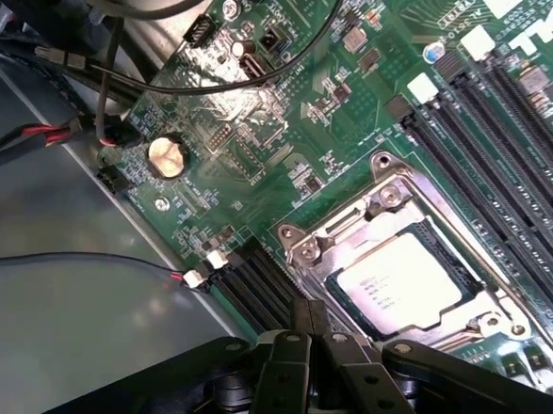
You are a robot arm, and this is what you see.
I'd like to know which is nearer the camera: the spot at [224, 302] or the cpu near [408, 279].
the cpu near [408, 279]
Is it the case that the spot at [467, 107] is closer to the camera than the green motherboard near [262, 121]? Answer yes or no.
yes
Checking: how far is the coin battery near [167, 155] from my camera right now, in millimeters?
about 182 millimeters
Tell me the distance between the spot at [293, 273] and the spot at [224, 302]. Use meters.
about 0.05 meters
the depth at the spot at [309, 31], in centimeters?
about 15 centimeters
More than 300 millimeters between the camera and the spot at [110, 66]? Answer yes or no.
no
